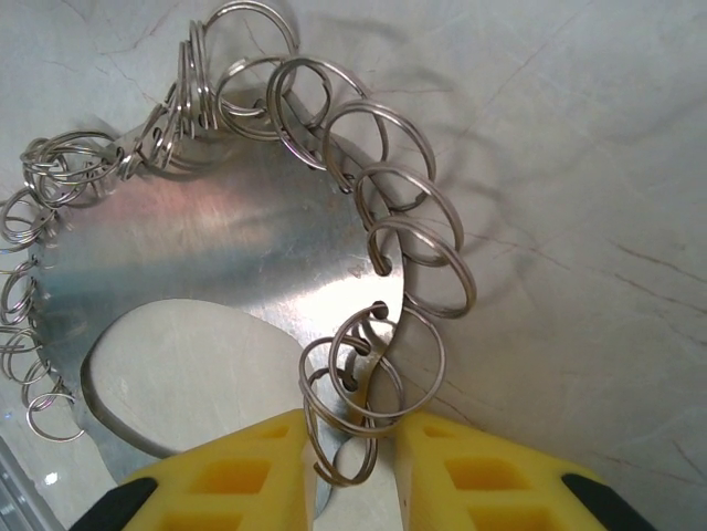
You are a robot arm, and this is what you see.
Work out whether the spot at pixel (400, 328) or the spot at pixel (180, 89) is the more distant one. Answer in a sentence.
The spot at pixel (180, 89) is further.
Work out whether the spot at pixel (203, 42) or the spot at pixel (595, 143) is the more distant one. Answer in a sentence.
The spot at pixel (203, 42) is further.
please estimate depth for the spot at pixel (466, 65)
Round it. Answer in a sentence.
The camera is 7 cm from the spot at pixel (466, 65).
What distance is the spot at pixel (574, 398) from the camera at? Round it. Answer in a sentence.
The camera is 7 cm from the spot at pixel (574, 398).
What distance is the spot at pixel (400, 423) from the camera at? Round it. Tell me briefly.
8 cm.
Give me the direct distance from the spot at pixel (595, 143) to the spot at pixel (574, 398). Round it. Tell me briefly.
About 4 cm.
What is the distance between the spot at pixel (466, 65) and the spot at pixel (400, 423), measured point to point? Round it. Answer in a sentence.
I'd say 7 cm.
